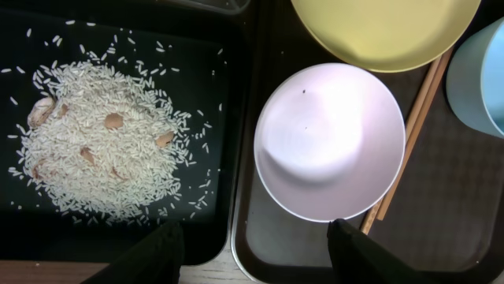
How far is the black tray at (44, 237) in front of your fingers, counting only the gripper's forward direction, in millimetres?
~76 mm
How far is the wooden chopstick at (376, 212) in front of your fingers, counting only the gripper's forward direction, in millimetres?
~126 mm
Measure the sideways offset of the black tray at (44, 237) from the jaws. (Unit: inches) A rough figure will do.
left by 7 in
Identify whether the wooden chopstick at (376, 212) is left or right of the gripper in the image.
right
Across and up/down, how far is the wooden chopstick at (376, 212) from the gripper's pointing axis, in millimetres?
right by 123 mm and down by 102 mm
